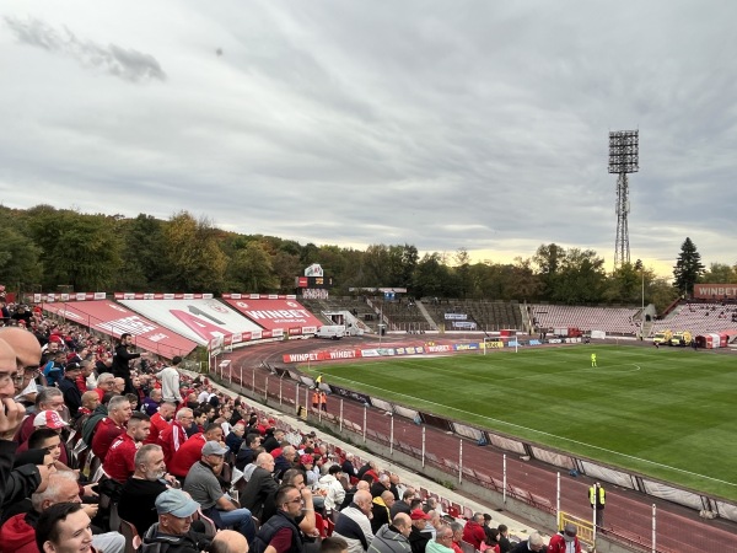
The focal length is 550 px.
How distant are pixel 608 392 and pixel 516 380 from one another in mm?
6968

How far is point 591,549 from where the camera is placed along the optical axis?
1492 centimetres

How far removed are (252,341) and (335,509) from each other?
5493cm

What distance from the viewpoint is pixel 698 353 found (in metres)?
59.8

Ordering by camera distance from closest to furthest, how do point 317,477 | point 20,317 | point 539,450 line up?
point 317,477, point 20,317, point 539,450

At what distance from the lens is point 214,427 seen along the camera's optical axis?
744 cm

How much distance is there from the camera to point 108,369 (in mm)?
14430

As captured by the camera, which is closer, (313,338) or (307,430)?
(307,430)

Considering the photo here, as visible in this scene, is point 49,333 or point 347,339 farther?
point 347,339

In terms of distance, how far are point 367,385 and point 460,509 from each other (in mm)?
23926

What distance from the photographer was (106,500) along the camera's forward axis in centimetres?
571

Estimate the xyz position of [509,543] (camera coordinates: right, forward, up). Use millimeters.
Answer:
(2945, 11445, -5595)

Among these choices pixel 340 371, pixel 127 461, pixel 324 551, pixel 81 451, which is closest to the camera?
pixel 324 551

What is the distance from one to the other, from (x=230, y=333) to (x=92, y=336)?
2414cm

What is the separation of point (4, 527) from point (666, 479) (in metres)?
23.5

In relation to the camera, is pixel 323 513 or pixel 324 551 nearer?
pixel 324 551

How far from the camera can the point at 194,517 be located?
5.21 metres

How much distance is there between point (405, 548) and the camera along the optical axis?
6.32 meters

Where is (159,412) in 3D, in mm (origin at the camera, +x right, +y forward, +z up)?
(-3449, 9000, -2235)

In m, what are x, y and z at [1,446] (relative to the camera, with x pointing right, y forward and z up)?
(-2.44, 3.64, -1.13)

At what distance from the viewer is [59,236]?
62344mm

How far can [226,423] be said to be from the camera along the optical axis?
12.4 m

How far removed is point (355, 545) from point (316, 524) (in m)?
0.53
